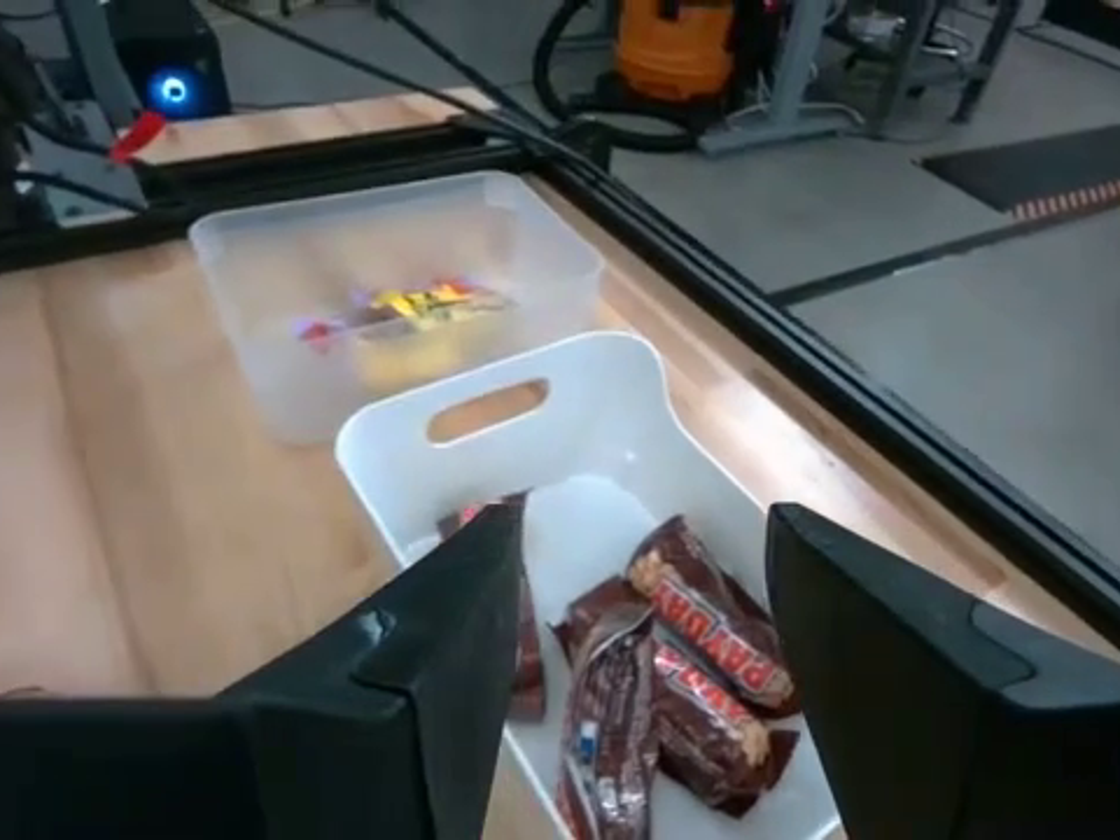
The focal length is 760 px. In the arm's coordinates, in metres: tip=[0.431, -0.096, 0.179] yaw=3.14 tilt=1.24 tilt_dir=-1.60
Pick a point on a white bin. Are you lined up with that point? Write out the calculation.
White bin: at (603, 453)
Going straight down, the gripper lands: below the picture
Error right in the picture ≈ 0.006 m
Error up in the picture ≈ 0.194 m
Picture right, in the arm's axes = (cos(yaw), sin(yaw)) = (cos(3.14), sin(3.14)) = (-1.000, 0.002)
Picture up, in the arm's axes = (-sin(yaw), cos(yaw)) = (-0.002, -1.000)
Move = error right × picture right + error up × picture up = 0.006 × (-1.000, 0.002) + 0.194 × (-0.002, -1.000) = (-0.006, -0.194) m
Goal = tip + move = (0.431, -0.096) + (-0.006, -0.194) = (0.425, -0.290) m
Distance to move = √((-0.006)² + (-0.194)²) = 0.194 m
Lined up (within 0.02 m)? 0.194 ≥ 0.02, so no
